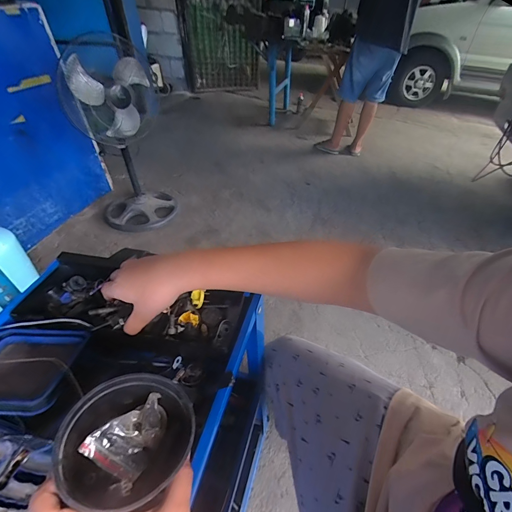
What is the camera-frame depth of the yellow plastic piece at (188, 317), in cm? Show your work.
Edge pixels: (178, 319), (199, 319)
Real size parallel to the image plane ~ 3.1 cm
Size in pixels = 199 - 178 = 21 px
Focal length ~ 290 px
Distance from the camera = focal length * real size / size in pixels = 290 * 3.1 / 21 = 42.8 cm
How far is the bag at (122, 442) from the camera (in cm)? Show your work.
Edge pixels: (159, 393), (99, 468)
Real size parallel to the image plane ~ 9.2 cm
Size in pixels = sqrt((159 - 99)**2 + (468 - 393)**2) = 96 px
Distance from the camera = focal length * real size / size in pixels = 290 * 9.2 / 96 = 27.8 cm
